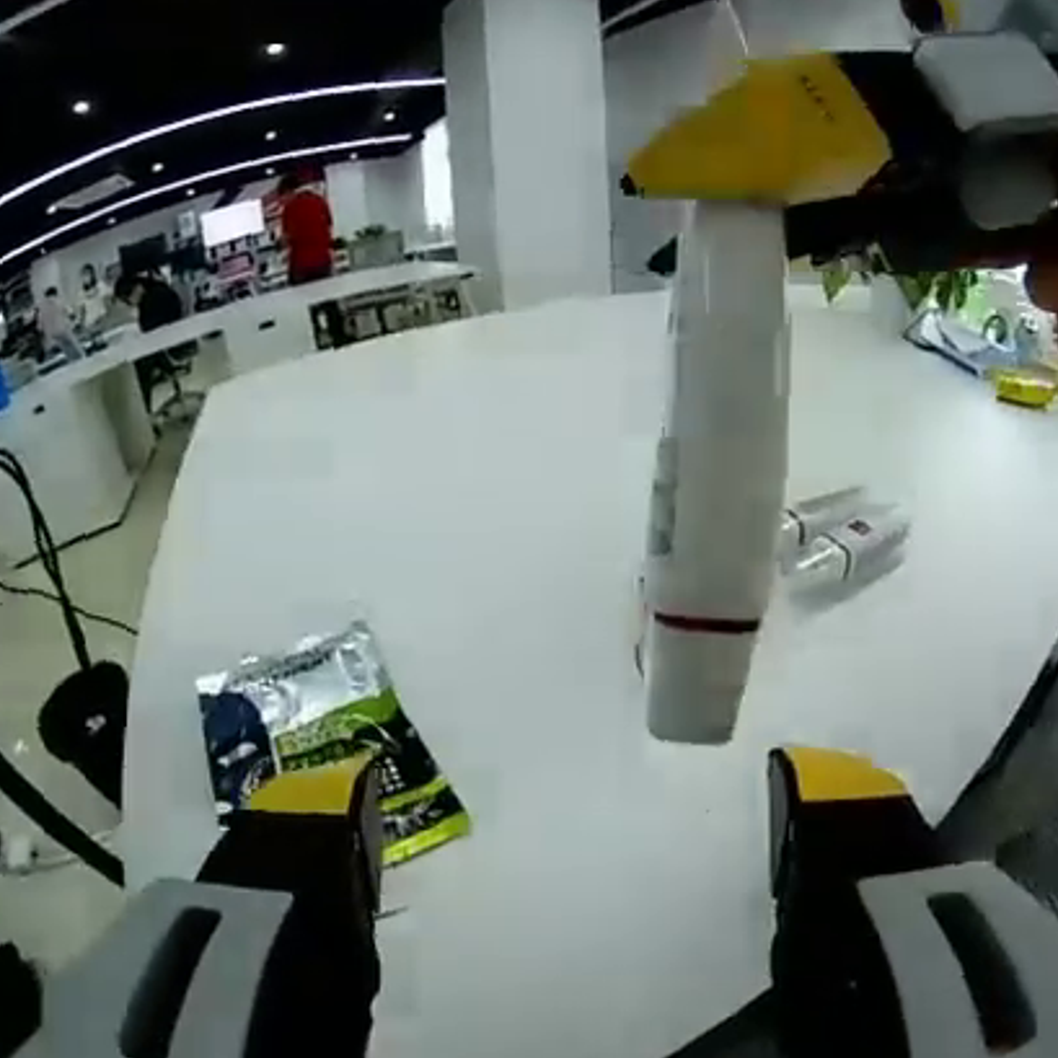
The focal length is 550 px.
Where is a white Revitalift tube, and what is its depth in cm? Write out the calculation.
Location: (723, 453)
Edges: (657, 468), (785, 480)
Apparent size = sqrt((785 - 657)**2 + (480 - 468)**2) = 129 px
Real size ~ 2.6 cm
Distance from the camera = focal length * real size / apparent size = 550 * 2.6 / 129 = 11.1 cm
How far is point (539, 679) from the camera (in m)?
0.283
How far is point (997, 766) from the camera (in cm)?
19.1
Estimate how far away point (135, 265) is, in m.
3.725
